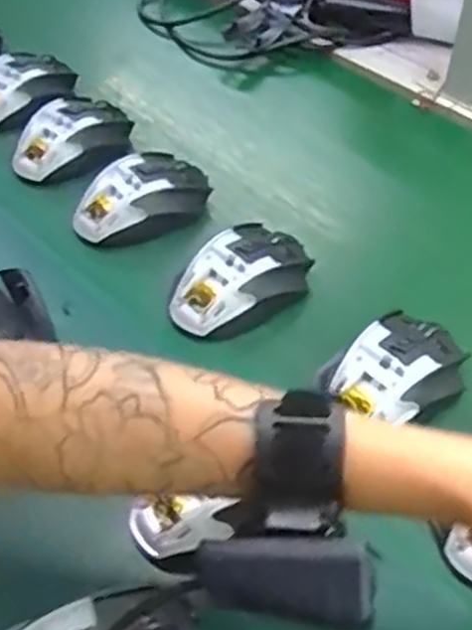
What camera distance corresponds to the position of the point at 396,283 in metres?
0.971

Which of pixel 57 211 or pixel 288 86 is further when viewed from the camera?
pixel 288 86

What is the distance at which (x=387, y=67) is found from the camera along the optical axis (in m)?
0.824

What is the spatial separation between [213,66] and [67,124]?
0.220 meters

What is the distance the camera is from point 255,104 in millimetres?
801

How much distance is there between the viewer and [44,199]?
657mm

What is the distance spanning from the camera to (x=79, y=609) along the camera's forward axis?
37.7 centimetres

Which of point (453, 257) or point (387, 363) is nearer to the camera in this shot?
point (387, 363)

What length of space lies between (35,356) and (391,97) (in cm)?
59.3

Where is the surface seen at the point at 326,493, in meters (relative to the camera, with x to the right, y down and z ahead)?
(0.036, 0.071, 0.315)

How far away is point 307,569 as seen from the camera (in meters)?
0.305

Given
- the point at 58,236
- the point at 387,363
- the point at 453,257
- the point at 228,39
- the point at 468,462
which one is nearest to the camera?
the point at 468,462

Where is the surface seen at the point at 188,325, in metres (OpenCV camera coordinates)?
(-0.034, 0.007, 0.553)

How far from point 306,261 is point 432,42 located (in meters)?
0.395

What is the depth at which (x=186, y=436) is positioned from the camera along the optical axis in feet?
1.042

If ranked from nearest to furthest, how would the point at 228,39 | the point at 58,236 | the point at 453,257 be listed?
the point at 58,236, the point at 228,39, the point at 453,257

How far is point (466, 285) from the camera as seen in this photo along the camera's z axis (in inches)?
38.19

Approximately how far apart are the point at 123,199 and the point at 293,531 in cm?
36.0

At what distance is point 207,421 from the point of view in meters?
0.317

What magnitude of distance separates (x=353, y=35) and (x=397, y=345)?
0.470 metres

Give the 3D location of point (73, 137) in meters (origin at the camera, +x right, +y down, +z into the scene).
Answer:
(-0.141, -0.153, 0.666)

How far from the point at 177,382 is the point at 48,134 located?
0.408 meters

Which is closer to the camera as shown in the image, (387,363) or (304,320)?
(387,363)
